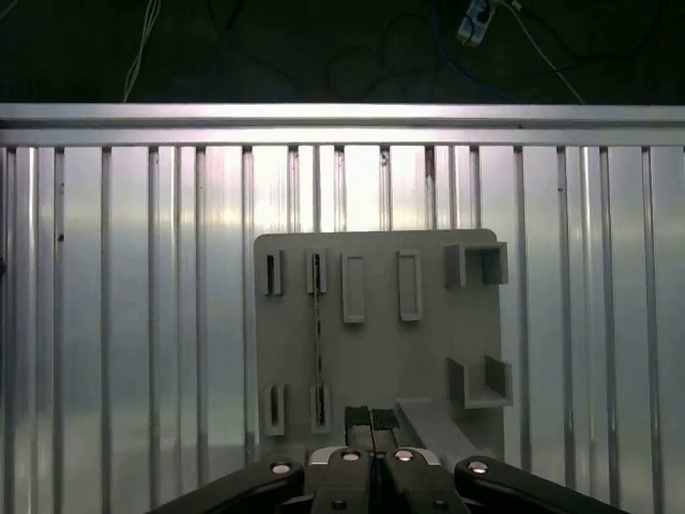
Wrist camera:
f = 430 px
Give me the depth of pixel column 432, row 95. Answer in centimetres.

119.0

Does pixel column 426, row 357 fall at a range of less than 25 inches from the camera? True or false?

True

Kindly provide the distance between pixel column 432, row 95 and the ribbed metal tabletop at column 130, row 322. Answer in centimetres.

107.7

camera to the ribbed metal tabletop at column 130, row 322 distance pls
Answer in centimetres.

35.5

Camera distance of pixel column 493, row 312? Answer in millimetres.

360

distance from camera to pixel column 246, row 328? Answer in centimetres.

36.0

